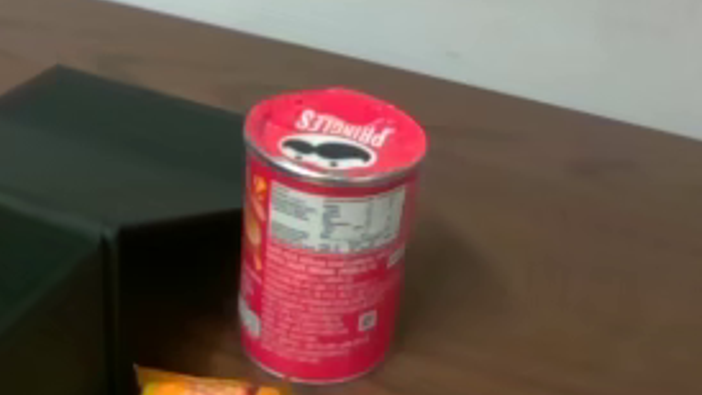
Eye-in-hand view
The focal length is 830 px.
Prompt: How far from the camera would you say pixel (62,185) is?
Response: about 33 cm

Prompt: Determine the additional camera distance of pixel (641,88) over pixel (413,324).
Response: about 21 cm

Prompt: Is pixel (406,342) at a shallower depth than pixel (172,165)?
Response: yes

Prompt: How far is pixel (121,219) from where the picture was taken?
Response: about 30 cm

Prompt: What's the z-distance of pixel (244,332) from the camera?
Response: about 35 cm

